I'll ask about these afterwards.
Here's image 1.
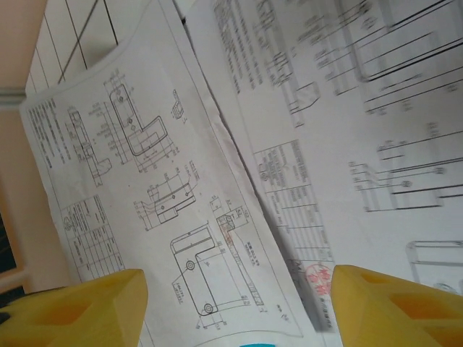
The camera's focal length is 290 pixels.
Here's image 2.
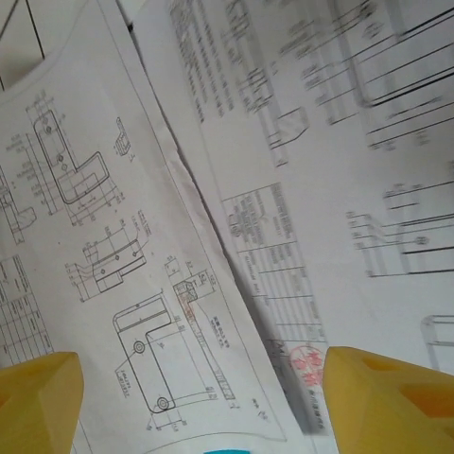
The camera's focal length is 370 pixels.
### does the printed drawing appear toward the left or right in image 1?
right

